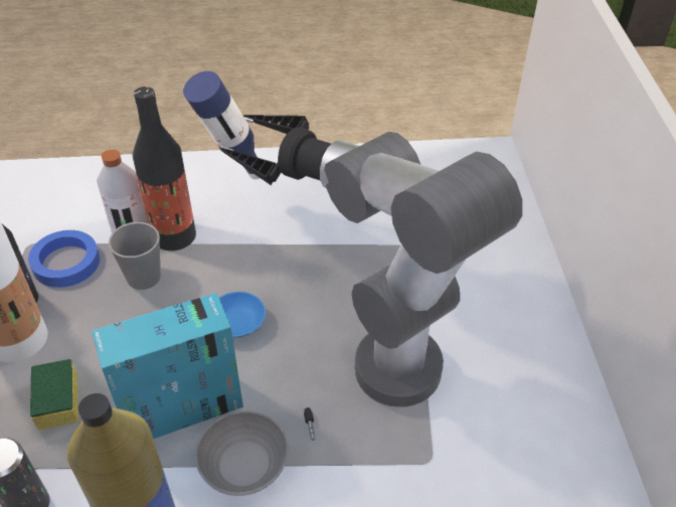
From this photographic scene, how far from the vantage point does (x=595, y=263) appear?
1205mm

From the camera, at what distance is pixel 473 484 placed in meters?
1.083

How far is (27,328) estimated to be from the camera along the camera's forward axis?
46.91 inches

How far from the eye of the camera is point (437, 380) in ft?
3.803

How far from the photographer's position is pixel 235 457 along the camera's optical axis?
1.106 metres

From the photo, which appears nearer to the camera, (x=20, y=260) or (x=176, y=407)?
(x=176, y=407)

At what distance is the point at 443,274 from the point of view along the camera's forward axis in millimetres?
940

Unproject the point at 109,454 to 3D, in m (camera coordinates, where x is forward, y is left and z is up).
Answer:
(0.828, 0.235, -0.206)

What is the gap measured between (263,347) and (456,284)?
1.133 feet

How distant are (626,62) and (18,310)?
0.918 meters

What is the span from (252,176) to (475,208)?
2.046ft

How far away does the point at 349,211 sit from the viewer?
1.172 meters

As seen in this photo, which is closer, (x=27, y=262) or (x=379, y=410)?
(x=379, y=410)

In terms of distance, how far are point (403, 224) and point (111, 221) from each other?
26.40 inches

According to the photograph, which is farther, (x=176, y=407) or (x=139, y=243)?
(x=139, y=243)

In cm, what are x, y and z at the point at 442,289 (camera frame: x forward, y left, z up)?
(98.7, -13.0, -4.5)

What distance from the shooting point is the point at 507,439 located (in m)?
1.130

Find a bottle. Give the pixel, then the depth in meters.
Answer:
(120, 191), 1.316 meters
